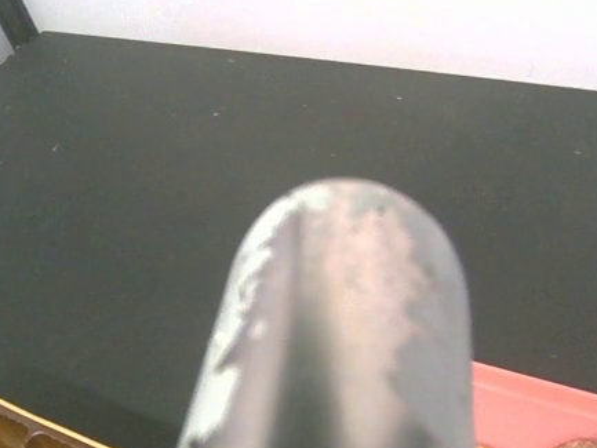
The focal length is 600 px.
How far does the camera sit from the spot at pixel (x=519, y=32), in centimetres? 53.1
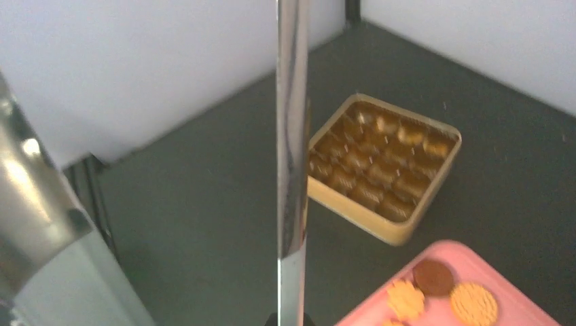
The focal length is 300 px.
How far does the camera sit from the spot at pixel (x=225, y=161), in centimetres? 54.7
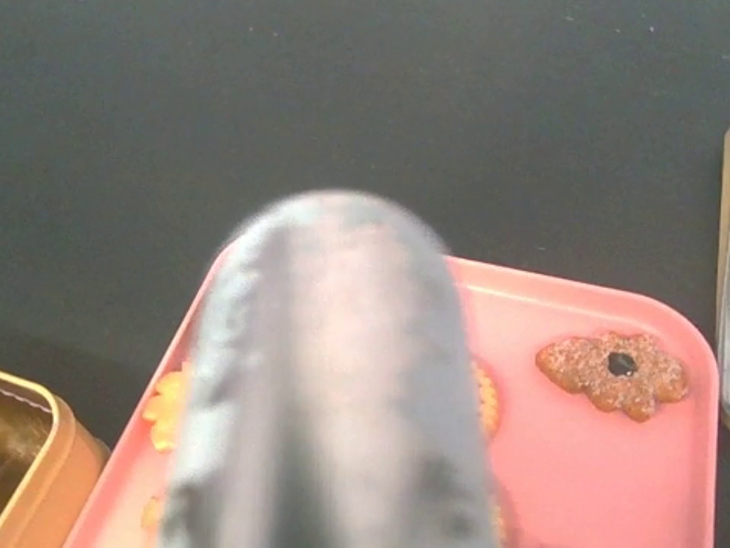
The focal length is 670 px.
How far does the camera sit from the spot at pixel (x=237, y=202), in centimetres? 35.5
